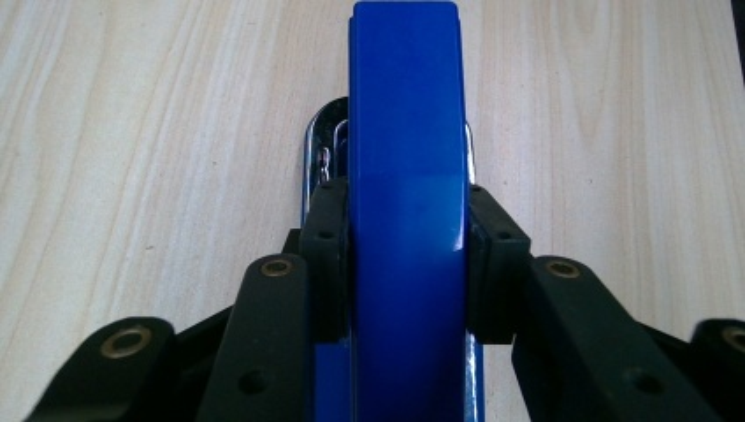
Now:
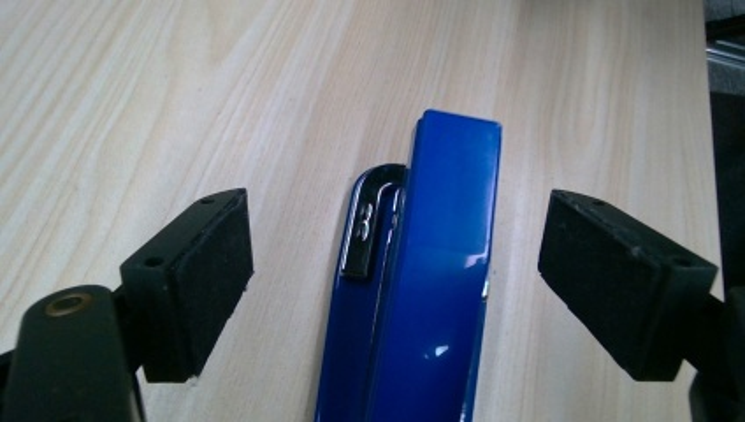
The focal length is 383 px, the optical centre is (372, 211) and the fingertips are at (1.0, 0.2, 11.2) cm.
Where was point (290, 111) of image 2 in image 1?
[252, 36]
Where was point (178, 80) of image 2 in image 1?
[115, 16]
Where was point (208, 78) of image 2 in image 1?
[150, 10]
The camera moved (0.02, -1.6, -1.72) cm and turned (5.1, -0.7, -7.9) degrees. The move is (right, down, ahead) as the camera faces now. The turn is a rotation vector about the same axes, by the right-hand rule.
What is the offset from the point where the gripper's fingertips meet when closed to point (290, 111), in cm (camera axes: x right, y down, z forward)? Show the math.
In image 1: (252, 36)
Lens distortion: small
Without the rotation = (252, 36) rotated by (-5.1, 0.7, 7.9) degrees = (283, 62)
Disparity in y = 62 - 111 = -49 px
Pixels from centre = 62 - 211 = -149 px
Depth = (focal length * move down - pixels from centre * move ahead) / disparity = (383 * (-1.6) - (-149) * (-1.72)) / (-49) = (-612.8 - 256.28) / (-49) = -869.08 / (-49) = 17.7 cm
Right of the camera = (x - centre x) * depth / focal length = (290 - 372) * 17.7 / 383 = -3.8 cm
Down from the camera = (y - centre y) * depth / focal length = (111 - 211) * 17.7 / 383 = -4.6 cm
From the fingertips = (right, down, depth) - fingertips = (-3.8, -4.6, 17.7) - (1.0, 0.2, 11.2) = (-4.8, -4.8, 6.5) cm
Between the fingers? no
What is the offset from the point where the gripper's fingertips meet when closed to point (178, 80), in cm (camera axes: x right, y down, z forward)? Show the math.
In image 1: (115, 16)
Lens distortion: small
Without the rotation = (115, 16) rotated by (-5.1, 0.7, 7.9) degrees = (158, 27)
Disparity in y = 27 - 80 = -53 px
Pixels from centre = 27 - 211 = -184 px
Depth = (focal length * move down - pixels from centre * move ahead) / disparity = (383 * (-1.6) - (-184) * (-1.72)) / (-53) = (-612.8 - 316.48) / (-53) = -929.28 / (-53) = 17.5 cm
Right of the camera: about -9.0 cm
Down from the camera: about -6.1 cm
From the fingertips = (right, down, depth) - fingertips = (-9.0, -6.1, 17.5) - (1.0, 0.2, 11.2) = (-10.0, -6.3, 6.3) cm
Between the fingers? no
